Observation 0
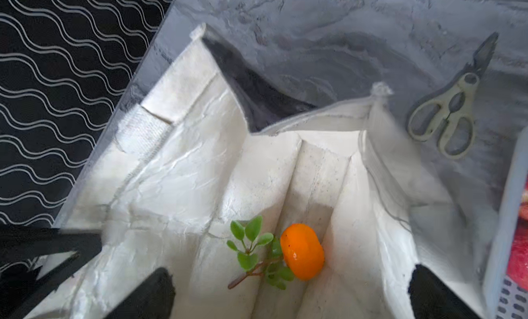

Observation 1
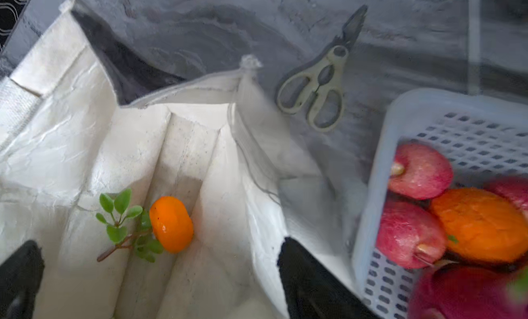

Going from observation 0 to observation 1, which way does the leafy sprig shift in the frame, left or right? left
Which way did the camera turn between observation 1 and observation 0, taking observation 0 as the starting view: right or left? right
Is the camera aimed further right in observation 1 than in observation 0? yes
